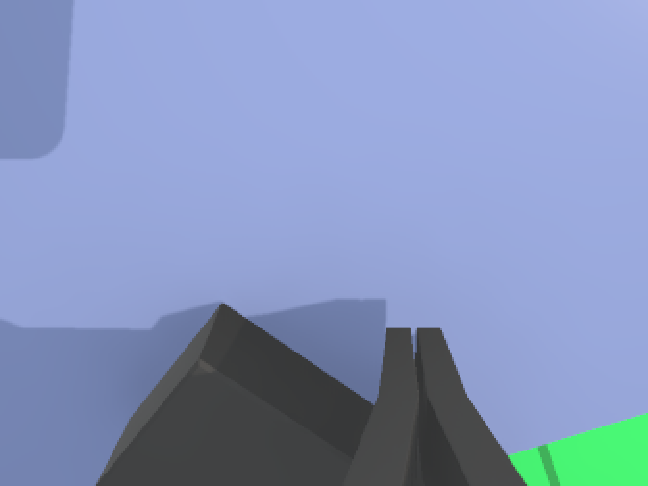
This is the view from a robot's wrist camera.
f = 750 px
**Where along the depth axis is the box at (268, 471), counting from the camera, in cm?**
14.2 cm

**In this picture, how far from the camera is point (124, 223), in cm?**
15.1 cm

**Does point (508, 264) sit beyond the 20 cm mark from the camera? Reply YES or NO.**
NO

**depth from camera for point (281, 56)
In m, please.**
0.136 m

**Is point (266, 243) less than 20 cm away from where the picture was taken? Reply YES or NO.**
YES

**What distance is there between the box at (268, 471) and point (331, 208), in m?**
0.051 m

